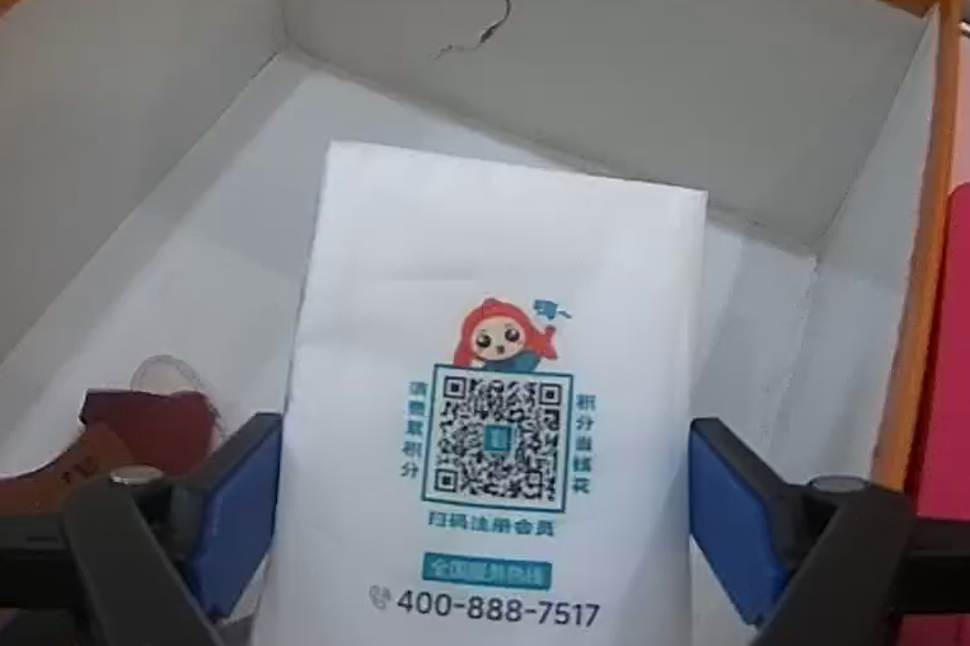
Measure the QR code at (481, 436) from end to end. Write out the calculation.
True size ≈ 1.9 cm
Edge pixels: (429, 432), (566, 444)
Size in the image = √((566 - 429)² + (444 - 432)²) = 138 px
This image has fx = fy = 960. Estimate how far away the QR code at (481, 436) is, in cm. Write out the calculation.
Depth = focal length × true size / size in the image = 960 × 1.9 / 138 = 13.2 cm
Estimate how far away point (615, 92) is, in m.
0.291
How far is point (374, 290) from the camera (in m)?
0.138
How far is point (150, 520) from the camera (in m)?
0.094
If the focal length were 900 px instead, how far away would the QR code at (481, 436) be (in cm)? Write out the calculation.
Depth = focal length × true size / size in the image = 900 × 1.9 / 138 = 12.4 cm
